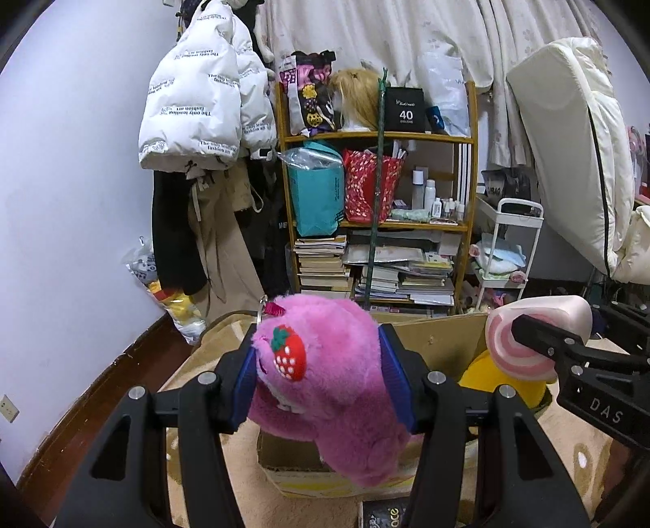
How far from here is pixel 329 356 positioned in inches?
3.31

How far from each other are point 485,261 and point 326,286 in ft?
2.051

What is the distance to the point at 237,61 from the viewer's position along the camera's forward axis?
0.559 metres

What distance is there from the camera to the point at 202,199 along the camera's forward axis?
774 millimetres

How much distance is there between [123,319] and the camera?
79.0cm

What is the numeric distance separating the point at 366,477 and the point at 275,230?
3.306ft

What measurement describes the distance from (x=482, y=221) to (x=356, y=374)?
102.7 cm

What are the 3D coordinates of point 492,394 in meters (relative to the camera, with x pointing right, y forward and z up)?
(0.059, 0.064, -0.045)

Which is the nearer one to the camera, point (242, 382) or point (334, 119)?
point (242, 382)

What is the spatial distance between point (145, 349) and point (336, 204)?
1040 millimetres

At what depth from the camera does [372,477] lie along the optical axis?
8.1 cm

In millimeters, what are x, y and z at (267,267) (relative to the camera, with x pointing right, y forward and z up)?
(-233, 1062, -12)

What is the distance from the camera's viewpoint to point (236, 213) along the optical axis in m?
0.921

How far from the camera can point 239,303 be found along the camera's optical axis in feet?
3.313

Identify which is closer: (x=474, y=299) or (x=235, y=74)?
(x=235, y=74)

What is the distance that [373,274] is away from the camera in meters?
0.977

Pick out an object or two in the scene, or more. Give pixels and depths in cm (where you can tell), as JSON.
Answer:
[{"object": "open cardboard box", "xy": [442, 340], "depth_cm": 25.6}, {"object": "pink plush bear", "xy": [325, 381], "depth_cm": 8.1}, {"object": "leaning mattress", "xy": [568, 154]}]

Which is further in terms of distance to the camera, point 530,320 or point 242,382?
point 530,320
